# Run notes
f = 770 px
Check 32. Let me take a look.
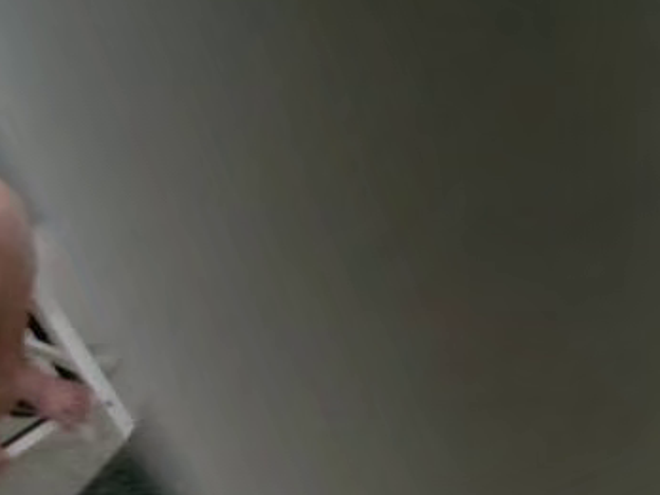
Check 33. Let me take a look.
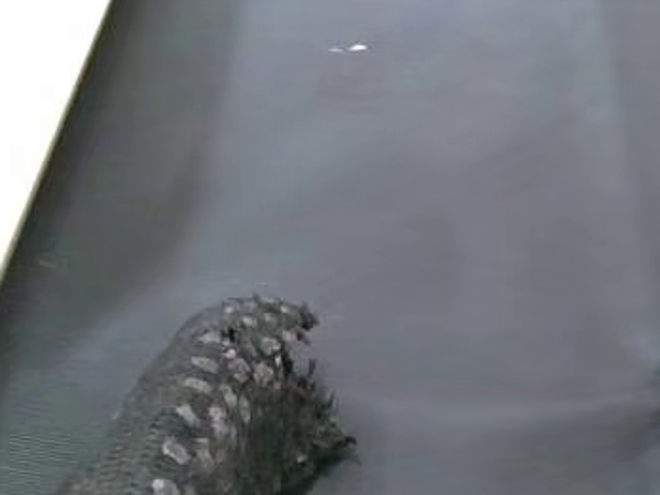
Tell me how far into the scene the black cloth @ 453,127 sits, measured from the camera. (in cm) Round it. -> 14 centimetres
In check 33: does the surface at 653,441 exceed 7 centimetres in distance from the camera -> yes
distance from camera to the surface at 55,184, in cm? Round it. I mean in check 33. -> 14 centimetres
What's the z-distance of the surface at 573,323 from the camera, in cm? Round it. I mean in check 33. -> 12 centimetres
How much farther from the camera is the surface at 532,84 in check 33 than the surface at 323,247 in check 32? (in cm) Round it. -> 10 centimetres
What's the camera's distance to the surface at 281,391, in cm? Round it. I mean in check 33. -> 9 centimetres
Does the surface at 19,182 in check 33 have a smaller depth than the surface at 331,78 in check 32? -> no
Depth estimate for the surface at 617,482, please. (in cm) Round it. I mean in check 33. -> 10 centimetres
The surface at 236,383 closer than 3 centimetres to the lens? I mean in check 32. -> no
